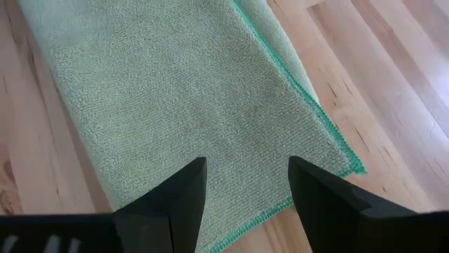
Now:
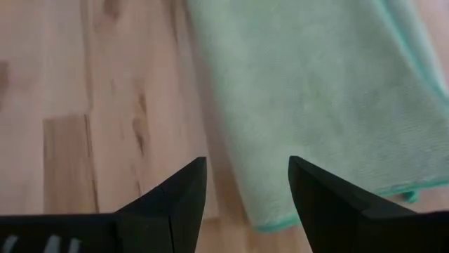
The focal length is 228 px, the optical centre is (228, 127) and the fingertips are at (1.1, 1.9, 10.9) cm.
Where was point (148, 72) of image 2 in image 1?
[11, 134]
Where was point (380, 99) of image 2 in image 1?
[259, 113]
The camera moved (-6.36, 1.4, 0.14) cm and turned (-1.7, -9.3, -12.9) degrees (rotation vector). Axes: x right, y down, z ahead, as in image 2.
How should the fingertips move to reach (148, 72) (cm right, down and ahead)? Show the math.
Match in image 1: (11, 134)
Lens distortion: small
Without the rotation = (11, 134) rotated by (1.7, 9.3, 12.9) degrees = (76, 88)
Shift in x = 76 - 148 = -72 px
Pixels from centre = 76 - 228 = -152 px
Depth = (focal length * move right - pixels from centre * move ahead) / shift = (228 * (-6.36) - (-152) * 0.14) / (-72) = (-1450.08 - (-21.28)) / (-72) = -1428.8 / (-72) = 19.8 cm
Right of the camera = (x - centre x) * depth / focal length = (148 - 228) * 19.8 / 228 = -6.9 cm
Down from the camera = (y - centre y) * depth / focal length = (72 - 127) * 19.8 / 228 = -4.8 cm
Offset = (right, down, depth) - fingertips = (-6.9, -4.8, 19.8) - (1.1, 1.9, 10.9) = (-8.0, -6.7, 8.9) cm
Would the fingertips close on that exact spot? no
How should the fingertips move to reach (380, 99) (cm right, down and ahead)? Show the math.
Match in image 1: (259, 113)
Lens distortion: small
Without the rotation = (259, 113) rotated by (1.7, 9.3, 12.9) degrees = (301, 117)
Shift in x = 301 - 380 = -79 px
Pixels from centre = 301 - 228 = 73 px
Depth = (focal length * move right - pixels from centre * move ahead) / shift = (228 * (-6.36) - 73 * 0.14) / (-79) = (-1450.08 - 10.22) / (-79) = -1460.3 / (-79) = 18.5 cm
Right of the camera ~ 12.5 cm
Down from the camera ~ -2.3 cm
Offset = (right, down, depth) - fingertips = (12.5, -2.3, 18.5) - (1.1, 1.9, 10.9) = (11.4, -4.2, 7.6) cm
Would the fingertips close on that exact spot? no
